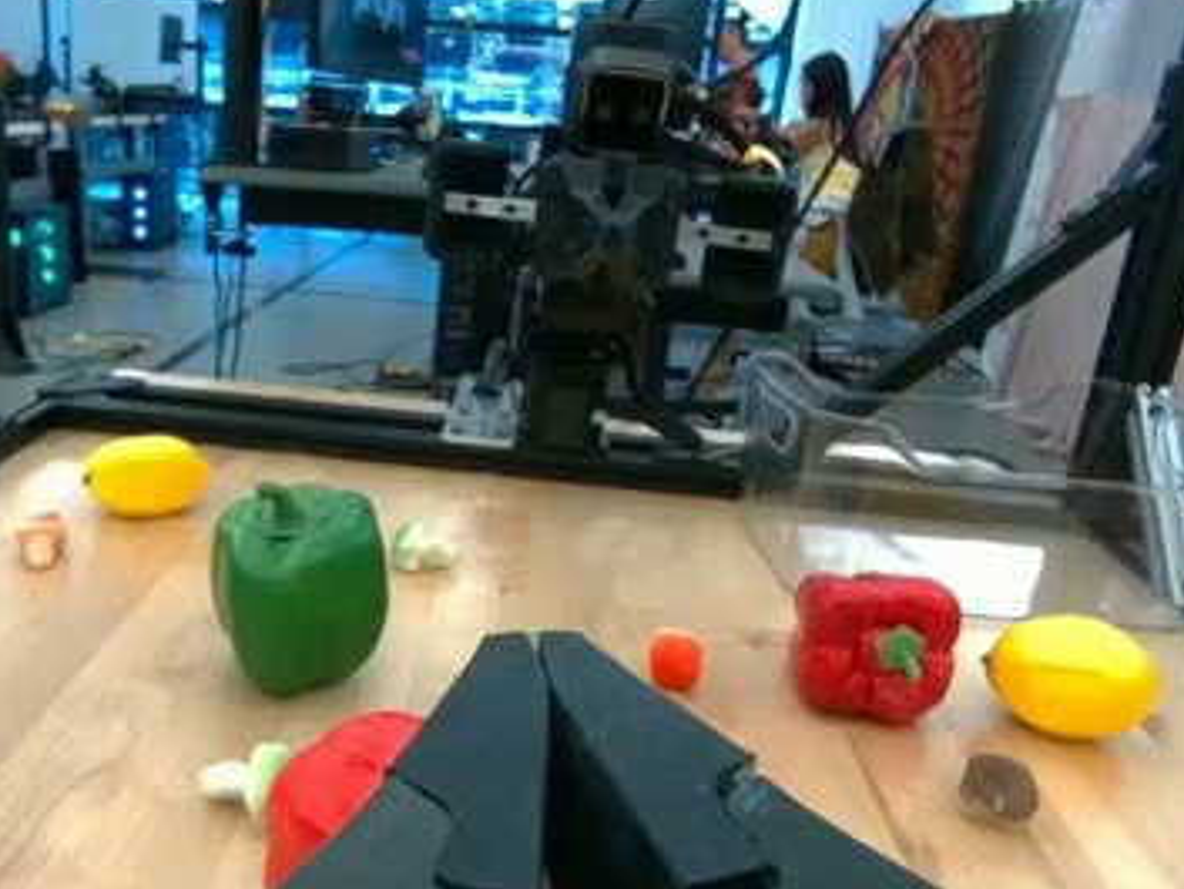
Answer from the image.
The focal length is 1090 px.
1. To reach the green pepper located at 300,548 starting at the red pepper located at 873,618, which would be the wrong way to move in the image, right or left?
right
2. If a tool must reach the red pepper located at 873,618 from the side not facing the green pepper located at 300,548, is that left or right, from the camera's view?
right
